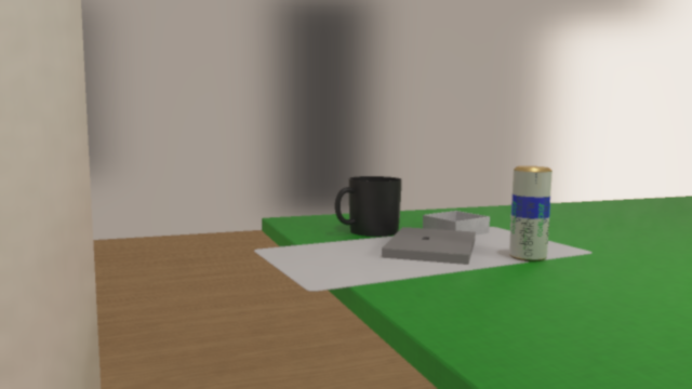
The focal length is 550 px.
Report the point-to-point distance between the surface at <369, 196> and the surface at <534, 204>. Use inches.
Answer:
11.0 in.
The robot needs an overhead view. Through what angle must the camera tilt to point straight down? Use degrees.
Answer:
82 degrees.
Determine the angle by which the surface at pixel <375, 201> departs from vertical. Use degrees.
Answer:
2 degrees.
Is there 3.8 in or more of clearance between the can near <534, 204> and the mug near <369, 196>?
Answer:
Yes.
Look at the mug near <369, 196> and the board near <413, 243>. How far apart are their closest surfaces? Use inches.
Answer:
0.5 in.
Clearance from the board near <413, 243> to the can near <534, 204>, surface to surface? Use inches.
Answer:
2.1 in.
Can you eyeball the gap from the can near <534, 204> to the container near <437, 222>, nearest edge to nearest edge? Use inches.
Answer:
4.9 in.
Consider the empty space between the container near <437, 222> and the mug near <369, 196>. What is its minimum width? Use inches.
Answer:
1.7 in.
